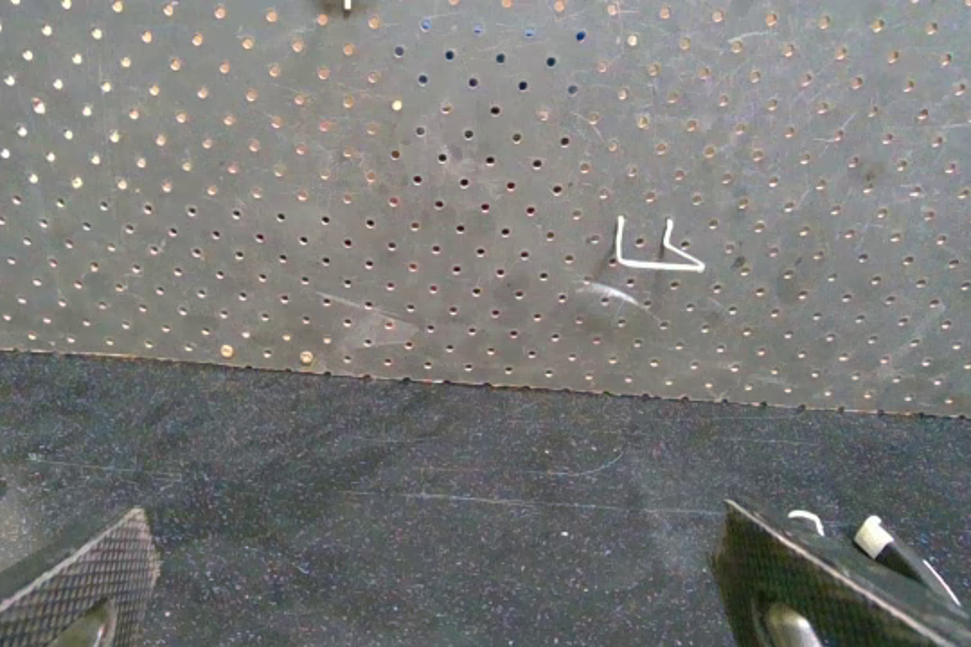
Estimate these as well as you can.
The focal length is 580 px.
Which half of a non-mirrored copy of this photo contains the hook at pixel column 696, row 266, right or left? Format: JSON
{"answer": "right"}

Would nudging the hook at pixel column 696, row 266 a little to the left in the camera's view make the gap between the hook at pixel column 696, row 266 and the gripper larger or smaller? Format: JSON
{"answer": "smaller"}

